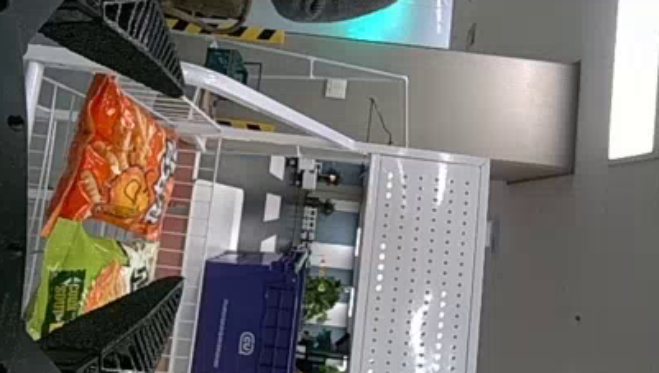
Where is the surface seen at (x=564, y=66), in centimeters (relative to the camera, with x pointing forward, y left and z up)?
(226.8, -150.1, 76.7)

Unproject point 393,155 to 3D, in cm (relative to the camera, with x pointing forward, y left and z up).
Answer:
(57.6, -10.3, 5.0)

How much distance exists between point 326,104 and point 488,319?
89.12 inches

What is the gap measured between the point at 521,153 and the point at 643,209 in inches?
26.64

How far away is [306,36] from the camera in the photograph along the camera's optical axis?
230.5 centimetres

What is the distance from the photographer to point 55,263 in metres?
0.314

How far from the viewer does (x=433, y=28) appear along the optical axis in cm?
276.0

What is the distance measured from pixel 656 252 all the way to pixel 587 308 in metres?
0.516

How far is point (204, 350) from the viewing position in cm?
116.9

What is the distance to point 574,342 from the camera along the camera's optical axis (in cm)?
202.7

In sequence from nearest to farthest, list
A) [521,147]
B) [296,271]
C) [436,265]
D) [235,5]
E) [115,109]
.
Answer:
1. [115,109]
2. [436,265]
3. [296,271]
4. [235,5]
5. [521,147]

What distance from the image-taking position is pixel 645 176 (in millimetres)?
1713

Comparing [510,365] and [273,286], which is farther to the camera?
[510,365]

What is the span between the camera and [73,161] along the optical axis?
336 mm

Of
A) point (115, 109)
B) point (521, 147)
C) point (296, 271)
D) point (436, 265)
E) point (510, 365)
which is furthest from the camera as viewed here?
point (510, 365)

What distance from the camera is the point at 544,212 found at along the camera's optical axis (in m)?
2.445

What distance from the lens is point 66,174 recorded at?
13.03 inches

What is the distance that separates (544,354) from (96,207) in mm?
2706

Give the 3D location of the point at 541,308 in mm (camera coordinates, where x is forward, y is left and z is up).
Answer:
(2356, -1405, -808)

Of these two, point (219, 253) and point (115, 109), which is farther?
point (219, 253)

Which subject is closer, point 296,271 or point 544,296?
point 296,271

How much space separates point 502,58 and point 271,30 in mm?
1488

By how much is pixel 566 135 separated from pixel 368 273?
2.241m
